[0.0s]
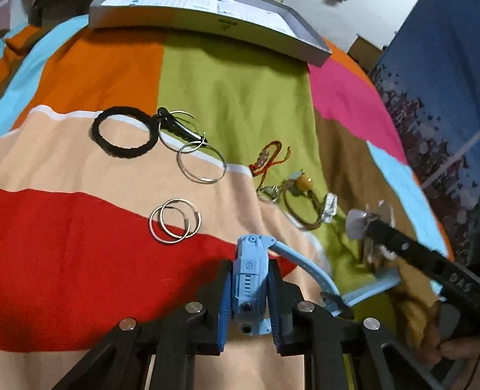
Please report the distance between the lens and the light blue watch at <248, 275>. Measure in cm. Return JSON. {"value_cm": 9.8}
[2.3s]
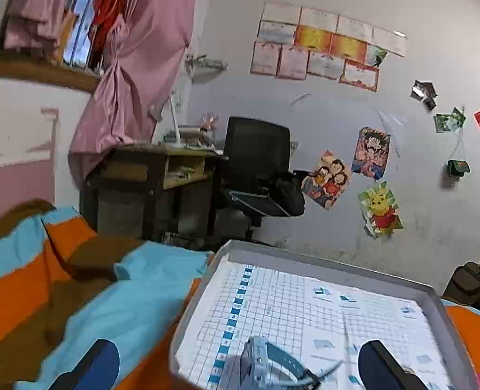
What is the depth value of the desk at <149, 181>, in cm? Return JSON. {"value_cm": 102.1}
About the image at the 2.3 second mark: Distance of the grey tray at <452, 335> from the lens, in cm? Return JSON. {"value_cm": 28.1}
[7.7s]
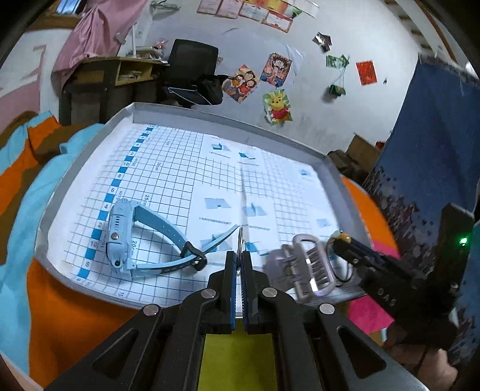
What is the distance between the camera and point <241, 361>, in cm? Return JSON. {"value_cm": 12.4}
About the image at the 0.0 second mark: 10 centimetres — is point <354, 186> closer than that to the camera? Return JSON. {"value": false}
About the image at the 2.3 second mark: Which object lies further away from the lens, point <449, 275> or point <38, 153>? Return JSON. {"value": "point <449, 275>"}
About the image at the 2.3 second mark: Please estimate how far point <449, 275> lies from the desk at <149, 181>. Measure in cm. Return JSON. {"value_cm": 238.9}
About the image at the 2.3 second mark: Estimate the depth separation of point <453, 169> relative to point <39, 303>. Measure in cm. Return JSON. {"value_cm": 134.0}
